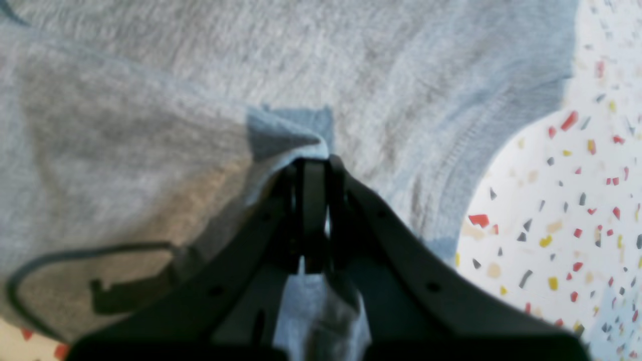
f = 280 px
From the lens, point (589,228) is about 21.2 centimeters away.
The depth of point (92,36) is 11.1 centimeters.
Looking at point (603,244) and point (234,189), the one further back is point (603,244).
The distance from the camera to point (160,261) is 11.0 centimeters.
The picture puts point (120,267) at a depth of 10.7 centimeters.
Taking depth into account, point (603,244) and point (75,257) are 34.0 centimeters apart.
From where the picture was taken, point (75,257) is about 10.3 centimeters away.
